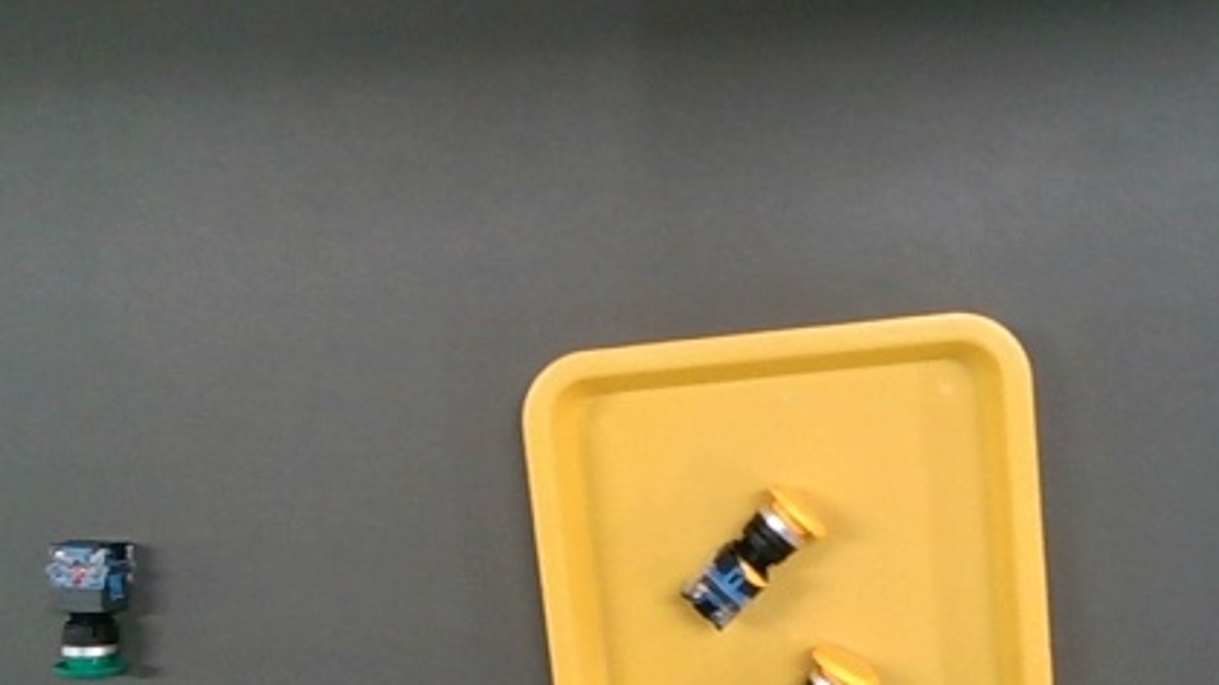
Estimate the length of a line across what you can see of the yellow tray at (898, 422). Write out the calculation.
Real span ≈ 26.3 cm
Edge pixels: (554, 662), (1045, 612)
Apparent span = √((1045 - 554)² + (662 - 612)²) = 494 px
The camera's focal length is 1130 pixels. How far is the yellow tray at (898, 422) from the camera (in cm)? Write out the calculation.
Depth = focal length · real span / apparent span = 1130 · 26.3 / 494 = 60.2 cm
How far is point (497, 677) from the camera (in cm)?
64.5
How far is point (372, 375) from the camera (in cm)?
63.3
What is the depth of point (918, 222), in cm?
59.3
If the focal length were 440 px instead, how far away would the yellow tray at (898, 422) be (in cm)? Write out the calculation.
Depth = focal length · real span / apparent span = 440 · 26.3 / 494 = 23.4 cm
